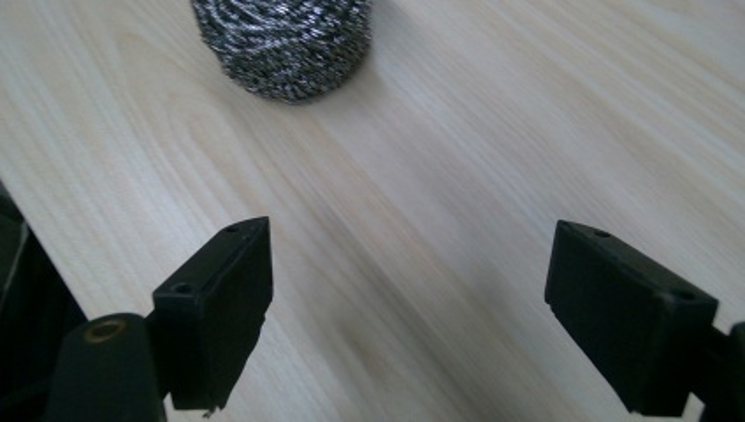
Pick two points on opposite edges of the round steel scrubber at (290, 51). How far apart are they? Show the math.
Physical size ≈ 5.0 cm
Edges: (215, 51), (366, 51)
Apparent size = 366 - 215 = 151 px
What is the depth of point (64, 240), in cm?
14.0
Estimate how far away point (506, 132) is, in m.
0.137
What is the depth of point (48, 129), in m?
0.150
